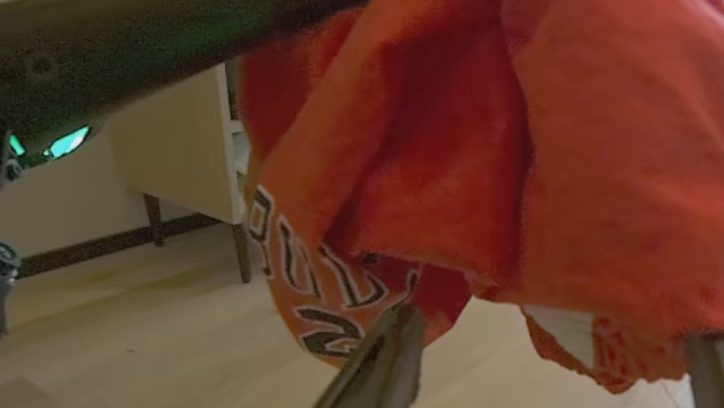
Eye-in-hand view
<question>So how far is the point at (x=52, y=223) from the point at (x=140, y=375) in mm? A rough figure will do. Leave out the unit.</question>
<answer>574</answer>
<question>Depth to the point at (x=140, y=375), please. In mm, please. A rough figure will do. Leave out the unit.</question>
<answer>1179</answer>
<question>depth check: the point at (x=52, y=223) vs the point at (x=135, y=372), which is farther</question>
<answer>point at (x=52, y=223)</answer>
<question>Identify whichever of the point at (x=287, y=362) and the point at (x=49, y=290) lies farther from the camera.</question>
<answer>point at (x=49, y=290)</answer>
<question>Depth-wise, which is further back, the point at (x=216, y=97) or the point at (x=1, y=403)?</question>
<answer>point at (x=216, y=97)</answer>
<question>Tell me how far it is between the point at (x=216, y=97) and the point at (x=287, y=362). In mm, please. A rough figure will do. Leave out the unit.</question>
<answer>501</answer>
